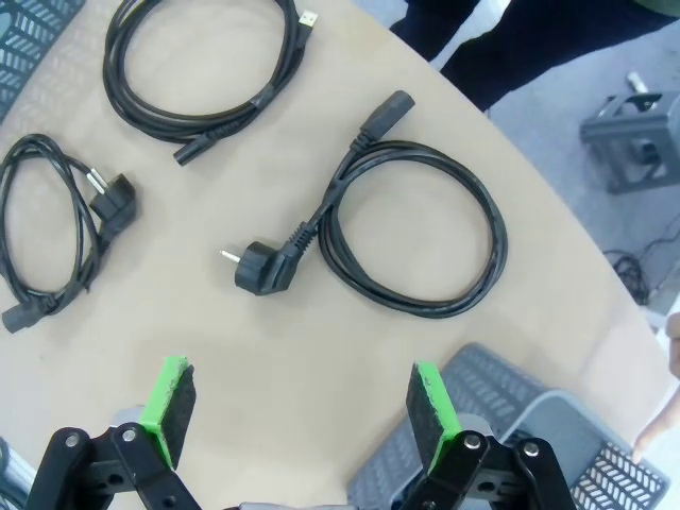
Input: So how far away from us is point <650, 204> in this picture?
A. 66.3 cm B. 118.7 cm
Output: B
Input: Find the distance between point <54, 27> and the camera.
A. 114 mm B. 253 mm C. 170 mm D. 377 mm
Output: B
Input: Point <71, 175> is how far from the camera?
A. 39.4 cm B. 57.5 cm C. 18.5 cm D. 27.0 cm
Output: D
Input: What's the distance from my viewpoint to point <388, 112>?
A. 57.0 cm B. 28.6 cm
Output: B
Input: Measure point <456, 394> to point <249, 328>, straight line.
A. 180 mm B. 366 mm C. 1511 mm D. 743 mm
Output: A
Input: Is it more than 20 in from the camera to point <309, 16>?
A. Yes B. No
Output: B
